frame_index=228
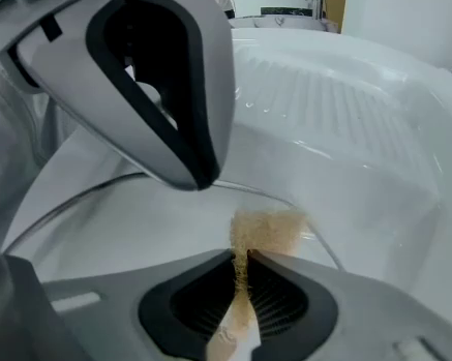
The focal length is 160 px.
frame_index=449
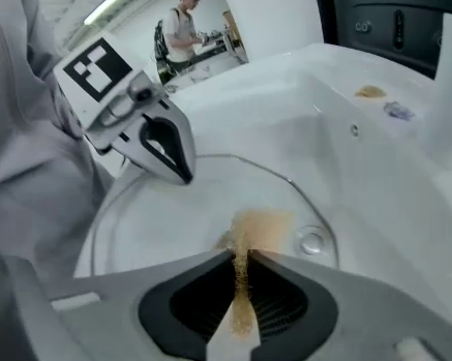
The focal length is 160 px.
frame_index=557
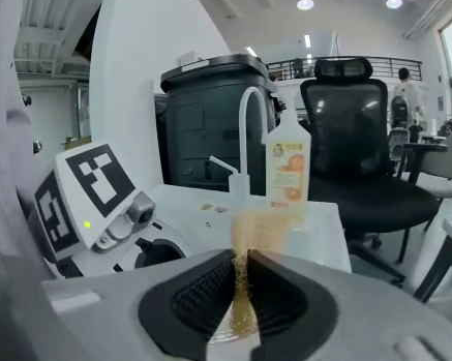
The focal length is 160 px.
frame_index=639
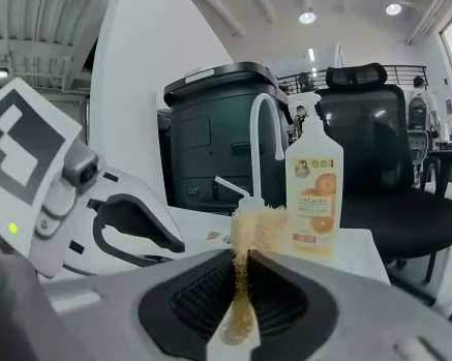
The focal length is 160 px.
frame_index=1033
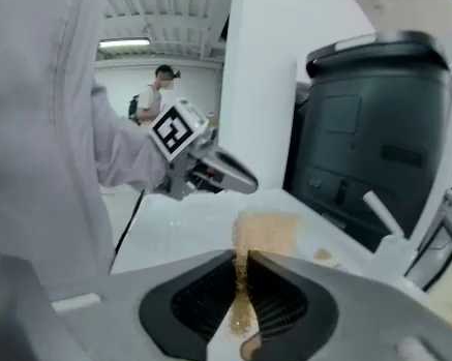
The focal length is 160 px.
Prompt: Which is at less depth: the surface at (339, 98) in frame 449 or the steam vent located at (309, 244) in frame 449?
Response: surface at (339, 98) in frame 449

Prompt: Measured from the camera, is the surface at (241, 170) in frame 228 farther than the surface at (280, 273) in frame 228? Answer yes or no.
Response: Yes.

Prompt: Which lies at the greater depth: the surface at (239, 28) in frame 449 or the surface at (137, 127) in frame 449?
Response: surface at (239, 28) in frame 449

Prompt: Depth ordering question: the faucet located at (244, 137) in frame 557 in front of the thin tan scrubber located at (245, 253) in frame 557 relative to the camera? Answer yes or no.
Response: No.

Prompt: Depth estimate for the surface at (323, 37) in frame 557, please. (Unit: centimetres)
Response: 367.5

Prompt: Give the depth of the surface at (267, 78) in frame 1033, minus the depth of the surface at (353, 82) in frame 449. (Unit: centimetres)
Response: 29.1

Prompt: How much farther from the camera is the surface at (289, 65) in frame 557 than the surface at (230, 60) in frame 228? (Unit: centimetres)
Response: 483.1

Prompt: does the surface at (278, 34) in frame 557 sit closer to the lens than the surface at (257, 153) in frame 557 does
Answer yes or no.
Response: No.

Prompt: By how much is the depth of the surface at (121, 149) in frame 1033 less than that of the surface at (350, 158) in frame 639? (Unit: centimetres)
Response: 41.4

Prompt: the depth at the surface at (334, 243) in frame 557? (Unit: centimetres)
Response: 24.8

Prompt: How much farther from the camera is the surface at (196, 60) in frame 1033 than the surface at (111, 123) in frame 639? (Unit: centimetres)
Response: 246.7

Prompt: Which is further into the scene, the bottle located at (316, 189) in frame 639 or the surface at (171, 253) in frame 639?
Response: surface at (171, 253) in frame 639

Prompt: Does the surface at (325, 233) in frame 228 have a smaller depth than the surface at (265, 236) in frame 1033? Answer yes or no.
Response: No.

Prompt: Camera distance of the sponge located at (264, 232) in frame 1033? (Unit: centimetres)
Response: 10.8

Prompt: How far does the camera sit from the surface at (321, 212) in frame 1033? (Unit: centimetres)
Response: 50.7

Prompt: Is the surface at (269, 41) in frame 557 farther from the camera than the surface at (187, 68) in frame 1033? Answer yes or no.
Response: Yes.

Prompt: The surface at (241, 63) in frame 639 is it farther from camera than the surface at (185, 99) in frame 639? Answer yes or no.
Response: No.

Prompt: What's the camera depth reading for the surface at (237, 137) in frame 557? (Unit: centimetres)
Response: 64.5

